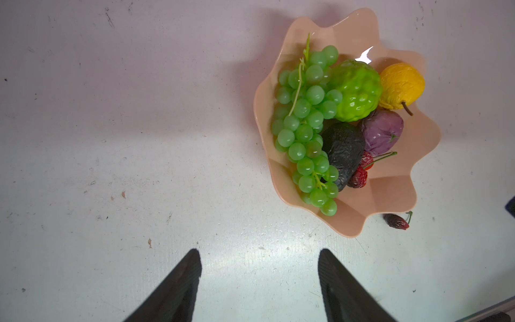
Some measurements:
> What would the camera-frame (x right, y down, z forward) coordinates of the dark avocado be, in centimetres, if you shifted the origin to the gripper's fingertips?
(10.6, -7.2, 12.7)
> Give the 3D coordinates of the bumpy lime-green ball relative to the camera origin, in centimetres, with the axis convention x right, y down, z forward.
(11.1, -8.1, 20.3)
